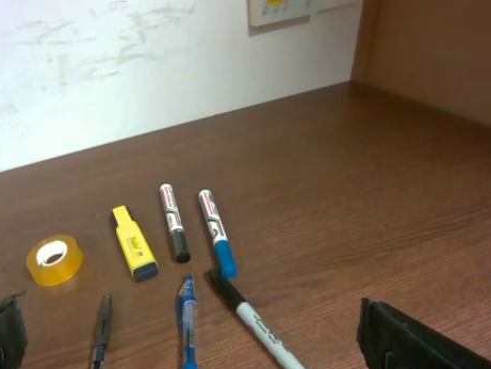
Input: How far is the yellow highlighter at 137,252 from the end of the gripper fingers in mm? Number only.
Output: 259
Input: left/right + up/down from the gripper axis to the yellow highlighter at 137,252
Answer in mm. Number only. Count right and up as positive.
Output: -58, -128
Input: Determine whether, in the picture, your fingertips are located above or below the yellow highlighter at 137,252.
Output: below
